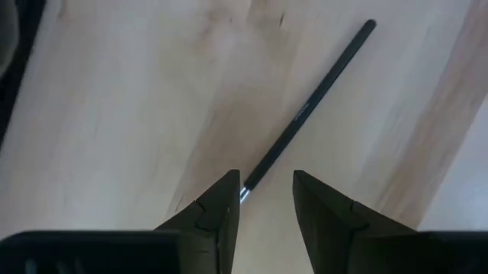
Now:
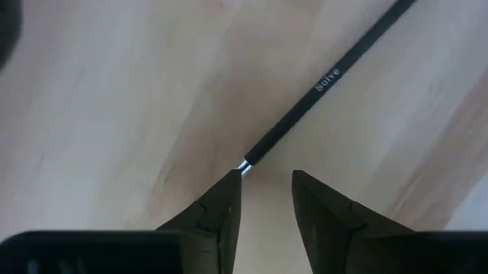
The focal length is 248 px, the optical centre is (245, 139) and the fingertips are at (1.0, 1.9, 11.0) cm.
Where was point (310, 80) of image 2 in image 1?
[290, 114]
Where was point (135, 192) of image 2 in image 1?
[153, 211]
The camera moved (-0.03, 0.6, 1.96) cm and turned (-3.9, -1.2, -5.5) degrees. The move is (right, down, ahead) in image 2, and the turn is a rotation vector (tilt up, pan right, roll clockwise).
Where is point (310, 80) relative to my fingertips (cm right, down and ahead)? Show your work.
Match in image 1: (290, 114)
Lens distortion: small
Without the rotation = (290, 114) rotated by (3.9, 1.2, 5.5) degrees = (299, 101)
Shift in y = 101 - 80 = 21 px
Pixels from centre = 101 - 139 = -38 px
Depth = (focal length * move down - pixels from centre * move ahead) / shift = (248 * 0.6 - (-38) * 1.96) / 21 = (148.8 - (-74.48)) / 21 = 223.28 / 21 = 10.6 cm
Right of the camera = (x - centre x) * depth / focal length = (310 - 245) * 10.6 / 248 = 2.8 cm
Down from the camera = (y - centre y) * depth / focal length = (80 - 139) * 10.6 / 248 = -2.5 cm
From the fingertips = (right, down, depth) - fingertips = (2.8, -2.5, 10.6) - (1.0, 1.9, 11.0) = (1.8, -4.4, -0.4) cm
Is that point where the fingertips would close? no
